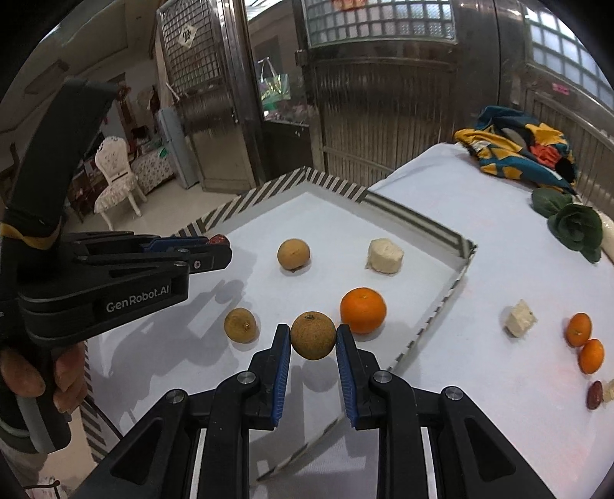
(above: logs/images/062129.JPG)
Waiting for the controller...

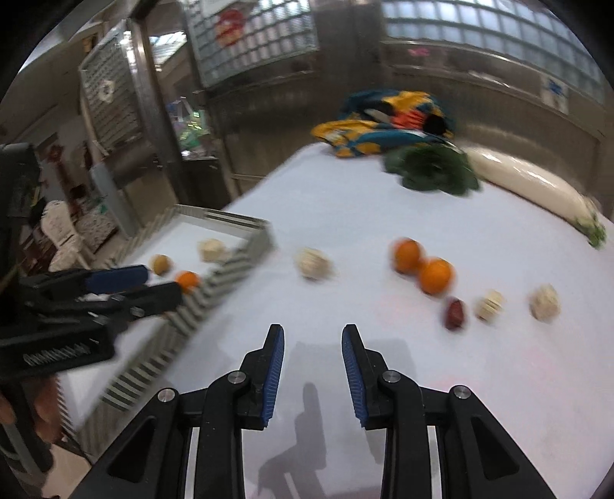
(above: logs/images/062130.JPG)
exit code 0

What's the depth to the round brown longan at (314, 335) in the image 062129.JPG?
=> 11.0 centimetres
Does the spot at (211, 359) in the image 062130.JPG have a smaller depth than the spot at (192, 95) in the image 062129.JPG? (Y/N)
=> Y
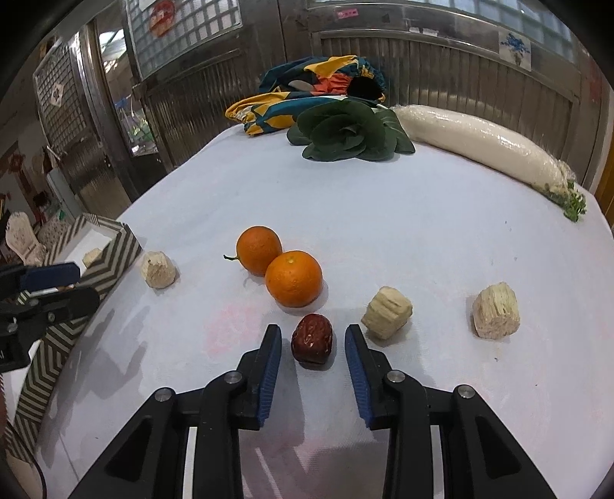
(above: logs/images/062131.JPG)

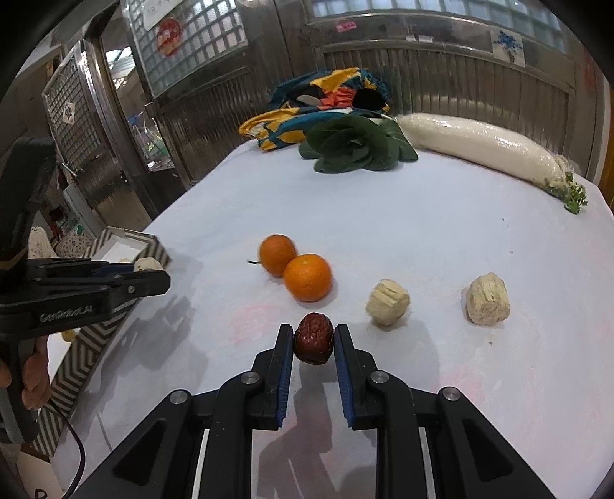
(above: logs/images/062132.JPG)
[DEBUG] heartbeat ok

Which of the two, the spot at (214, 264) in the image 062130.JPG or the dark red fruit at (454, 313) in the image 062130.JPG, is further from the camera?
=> The spot at (214, 264) in the image 062130.JPG
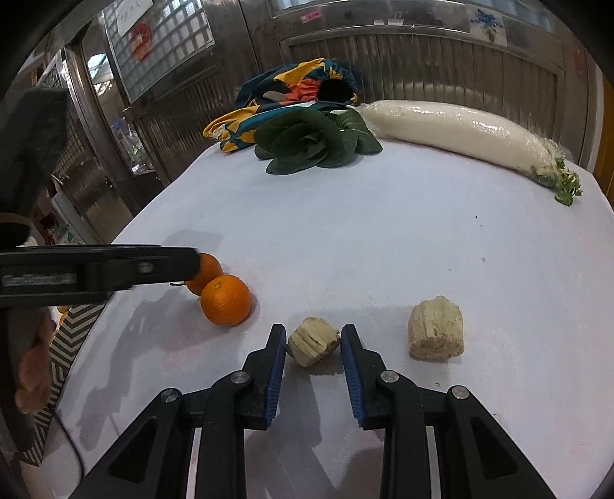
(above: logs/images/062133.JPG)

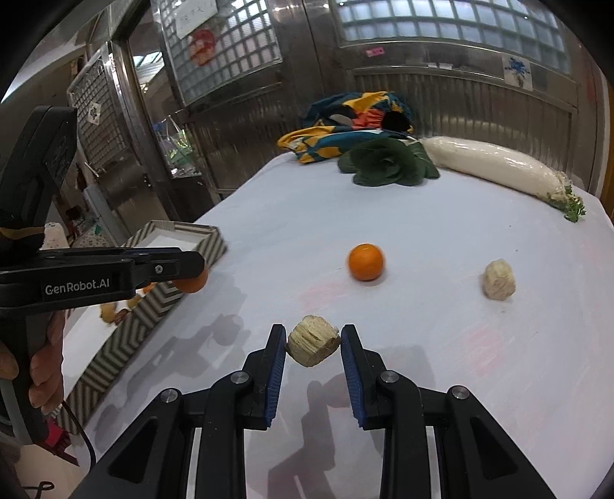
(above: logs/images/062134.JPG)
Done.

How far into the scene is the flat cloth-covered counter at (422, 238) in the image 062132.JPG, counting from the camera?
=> 19.0 centimetres
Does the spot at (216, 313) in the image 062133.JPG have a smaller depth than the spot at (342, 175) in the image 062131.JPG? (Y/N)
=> Y
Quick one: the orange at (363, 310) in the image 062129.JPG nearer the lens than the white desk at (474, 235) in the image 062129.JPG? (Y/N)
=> Y
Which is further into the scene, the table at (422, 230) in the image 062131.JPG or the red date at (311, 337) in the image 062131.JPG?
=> The table
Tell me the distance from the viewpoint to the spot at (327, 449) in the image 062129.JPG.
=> 11.2 centimetres
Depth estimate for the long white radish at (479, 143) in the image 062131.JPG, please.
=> 22.7 centimetres
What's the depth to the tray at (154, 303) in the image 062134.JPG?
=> 21.4 centimetres
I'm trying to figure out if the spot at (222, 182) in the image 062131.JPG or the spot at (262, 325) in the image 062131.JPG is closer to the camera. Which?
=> The spot at (262, 325) in the image 062131.JPG
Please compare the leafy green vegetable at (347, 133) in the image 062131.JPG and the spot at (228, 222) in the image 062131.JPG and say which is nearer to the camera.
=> The spot at (228, 222) in the image 062131.JPG
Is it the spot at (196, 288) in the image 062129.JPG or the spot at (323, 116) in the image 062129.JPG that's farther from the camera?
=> The spot at (323, 116) in the image 062129.JPG
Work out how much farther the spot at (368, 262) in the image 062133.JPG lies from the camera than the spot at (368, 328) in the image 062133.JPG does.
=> 3.0 centimetres
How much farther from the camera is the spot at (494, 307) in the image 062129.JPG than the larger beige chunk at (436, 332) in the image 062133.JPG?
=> 6.3 centimetres
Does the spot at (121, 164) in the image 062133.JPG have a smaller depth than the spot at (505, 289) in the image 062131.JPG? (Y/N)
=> N
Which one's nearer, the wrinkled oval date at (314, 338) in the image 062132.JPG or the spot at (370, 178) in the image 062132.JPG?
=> The wrinkled oval date at (314, 338) in the image 062132.JPG
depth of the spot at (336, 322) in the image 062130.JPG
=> 19.6 centimetres
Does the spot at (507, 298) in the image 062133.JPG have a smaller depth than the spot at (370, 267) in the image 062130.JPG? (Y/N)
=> Y
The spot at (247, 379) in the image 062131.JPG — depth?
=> 7.8 centimetres
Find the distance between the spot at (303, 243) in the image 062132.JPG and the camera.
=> 21.5 centimetres
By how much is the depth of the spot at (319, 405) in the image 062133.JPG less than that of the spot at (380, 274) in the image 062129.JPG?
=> 8.8 centimetres
